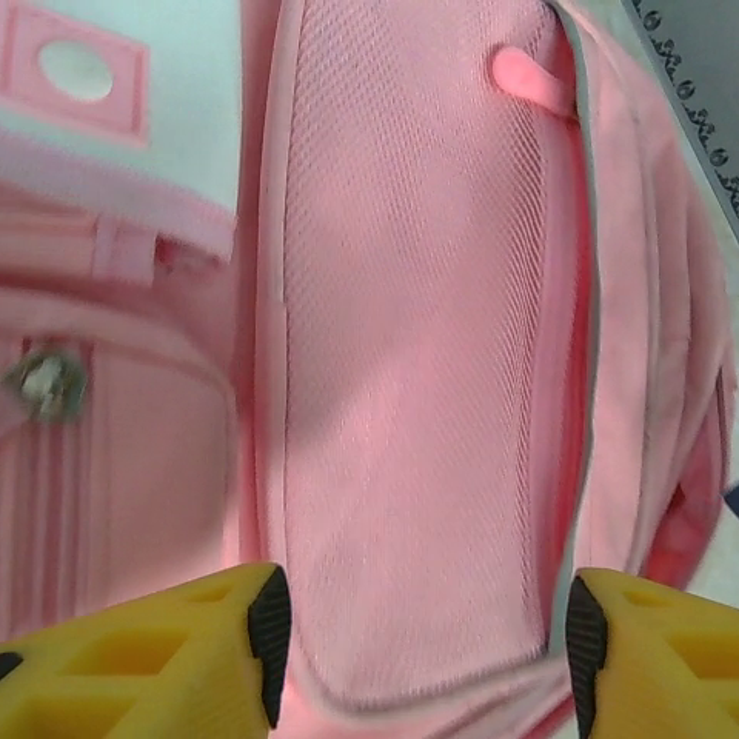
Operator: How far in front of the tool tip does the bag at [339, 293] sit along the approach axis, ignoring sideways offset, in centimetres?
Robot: 7.4 cm forward.
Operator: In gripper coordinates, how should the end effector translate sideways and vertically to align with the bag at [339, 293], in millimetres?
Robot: Go 22 mm to the left and 24 mm up.
